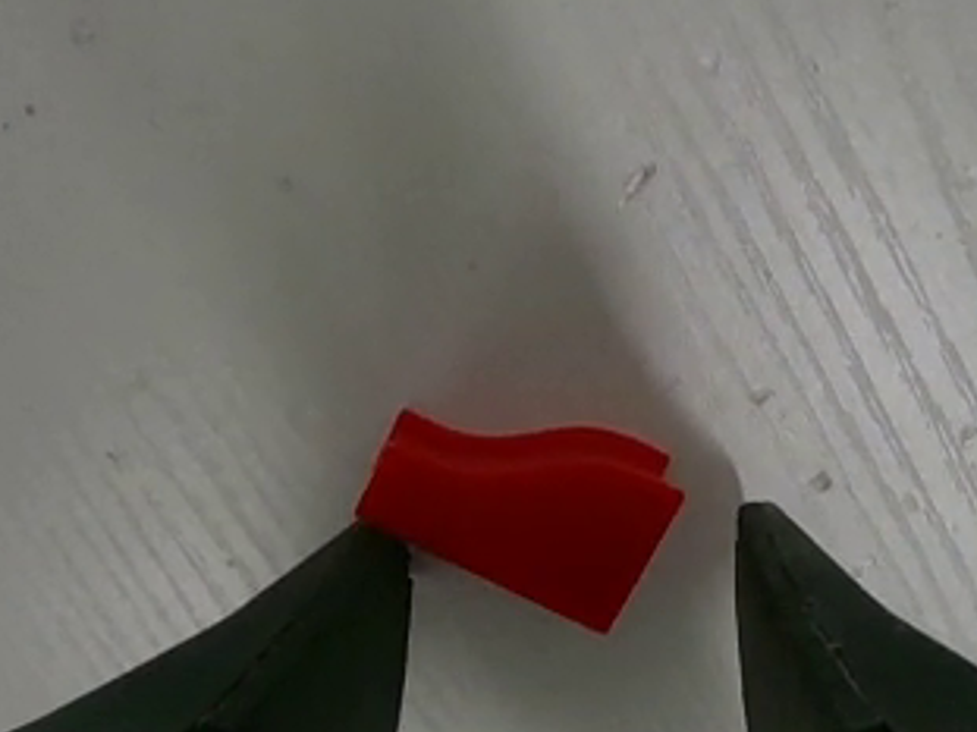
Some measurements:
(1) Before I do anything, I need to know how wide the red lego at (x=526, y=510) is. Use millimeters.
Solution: About 19 mm.
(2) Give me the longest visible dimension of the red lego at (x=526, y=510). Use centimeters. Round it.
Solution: About 3 cm.
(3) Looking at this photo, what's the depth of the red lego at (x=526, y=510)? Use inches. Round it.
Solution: About 6 in.
